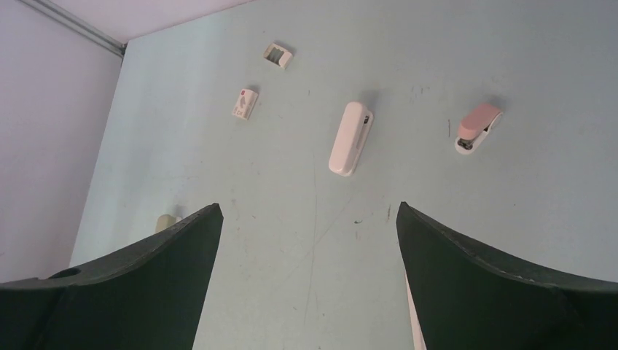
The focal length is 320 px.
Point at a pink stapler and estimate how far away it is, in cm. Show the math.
Pixel: (479, 123)
Edge pixels: (457, 149), (493, 105)
Apparent span = √((493 - 457)² + (149 - 105)²) = 57 px
True span ≈ 6.6 cm
Depth = focal length × true span / apparent span = 320 × 6.6 / 57 = 37.1 cm
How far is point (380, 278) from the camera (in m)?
0.42
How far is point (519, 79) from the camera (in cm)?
39.6
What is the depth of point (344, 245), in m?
0.45
